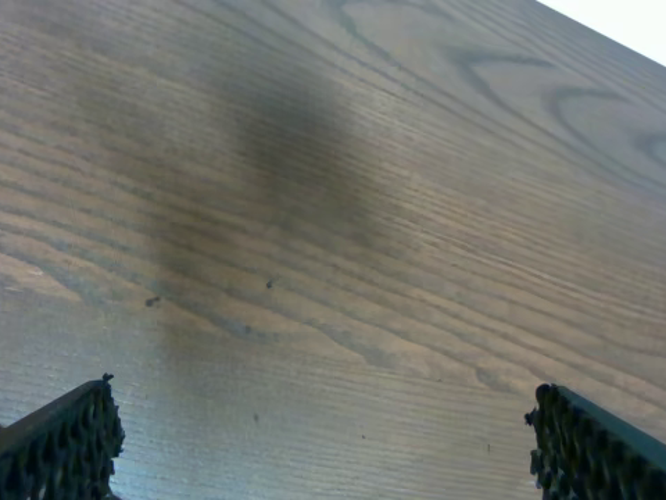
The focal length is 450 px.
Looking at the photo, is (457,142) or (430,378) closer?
(430,378)

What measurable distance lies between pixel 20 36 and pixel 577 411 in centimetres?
31.9

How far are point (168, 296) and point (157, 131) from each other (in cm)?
9.9

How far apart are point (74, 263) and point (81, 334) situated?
37mm

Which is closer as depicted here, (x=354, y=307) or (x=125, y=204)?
(x=125, y=204)

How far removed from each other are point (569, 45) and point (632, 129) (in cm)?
9.8

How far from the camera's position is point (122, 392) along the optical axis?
22.8cm

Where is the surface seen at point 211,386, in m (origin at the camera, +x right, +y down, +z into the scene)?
(-0.065, 0.073, 0.242)

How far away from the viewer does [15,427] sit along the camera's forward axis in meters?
0.072

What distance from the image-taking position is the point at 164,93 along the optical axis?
10.78 inches

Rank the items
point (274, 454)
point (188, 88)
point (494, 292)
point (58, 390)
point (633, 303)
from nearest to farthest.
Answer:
point (58, 390) < point (274, 454) < point (188, 88) < point (494, 292) < point (633, 303)

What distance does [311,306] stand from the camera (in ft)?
0.889

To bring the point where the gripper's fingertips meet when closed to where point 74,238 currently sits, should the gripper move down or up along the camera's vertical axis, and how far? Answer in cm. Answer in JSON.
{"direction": "up", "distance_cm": 4.0}

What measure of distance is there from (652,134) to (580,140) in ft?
0.322

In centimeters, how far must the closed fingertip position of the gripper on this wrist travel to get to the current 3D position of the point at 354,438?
18.2

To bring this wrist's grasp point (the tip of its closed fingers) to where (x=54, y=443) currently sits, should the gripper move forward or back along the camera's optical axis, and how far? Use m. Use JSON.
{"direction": "back", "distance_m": 0.018}

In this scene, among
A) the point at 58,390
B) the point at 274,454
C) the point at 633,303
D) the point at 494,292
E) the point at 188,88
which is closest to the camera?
the point at 58,390

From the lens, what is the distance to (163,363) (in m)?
0.237

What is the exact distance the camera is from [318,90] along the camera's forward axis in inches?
12.20

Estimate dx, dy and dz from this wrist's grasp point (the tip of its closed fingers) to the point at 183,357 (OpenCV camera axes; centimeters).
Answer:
(-8.0, 2.4, 14.6)

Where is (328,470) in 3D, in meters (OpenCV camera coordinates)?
(-0.003, 0.123, 0.251)

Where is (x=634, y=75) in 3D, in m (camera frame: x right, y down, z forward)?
(0.296, -0.171, 0.434)

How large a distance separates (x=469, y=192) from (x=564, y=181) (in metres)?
0.097

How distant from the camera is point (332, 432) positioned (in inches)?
10.11

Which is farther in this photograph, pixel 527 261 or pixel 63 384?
pixel 527 261

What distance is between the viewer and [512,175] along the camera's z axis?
34.9 centimetres

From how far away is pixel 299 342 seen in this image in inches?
10.36
